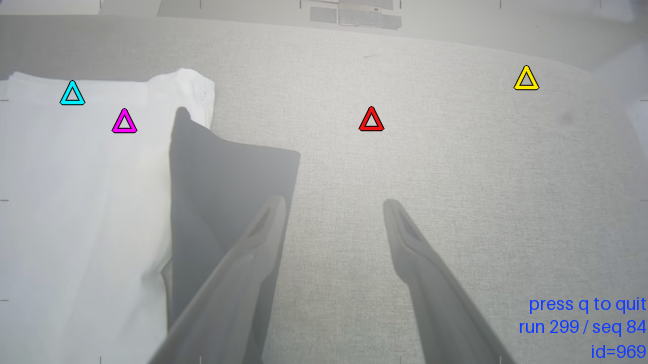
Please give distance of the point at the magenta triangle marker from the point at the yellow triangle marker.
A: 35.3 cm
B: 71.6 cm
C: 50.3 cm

A

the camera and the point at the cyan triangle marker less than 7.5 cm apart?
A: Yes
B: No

B

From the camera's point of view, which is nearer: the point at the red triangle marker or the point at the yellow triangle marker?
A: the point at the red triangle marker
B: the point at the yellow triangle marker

A

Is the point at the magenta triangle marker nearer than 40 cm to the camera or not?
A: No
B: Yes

B

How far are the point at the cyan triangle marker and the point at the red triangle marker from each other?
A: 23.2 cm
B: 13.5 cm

A

